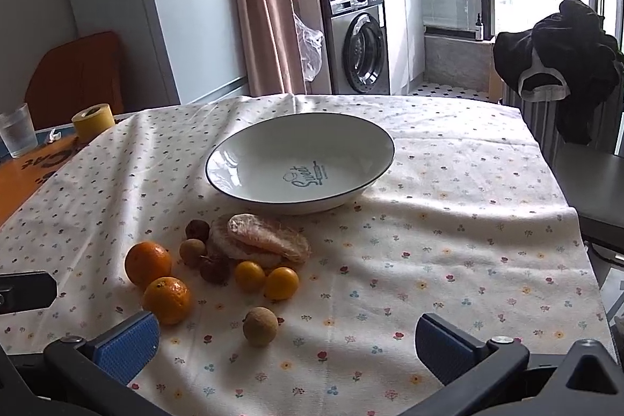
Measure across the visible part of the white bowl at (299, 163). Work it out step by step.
Real size ≈ 20.4 cm
Opposite edges: (204, 165), (392, 162)
Size in the image = √((392 - 204)² + (165 - 162)²) = 188 px
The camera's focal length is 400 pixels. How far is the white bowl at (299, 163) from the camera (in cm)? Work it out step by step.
Depth = focal length · real size / size in the image = 400 · 20.4 / 188 = 43.4 cm
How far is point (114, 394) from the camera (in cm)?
6.5
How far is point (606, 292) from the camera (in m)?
1.10
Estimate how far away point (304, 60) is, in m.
1.63
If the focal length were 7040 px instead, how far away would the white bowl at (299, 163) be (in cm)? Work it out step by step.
Depth = focal length · real size / size in the image = 7040 · 20.4 / 188 = 763.9 cm
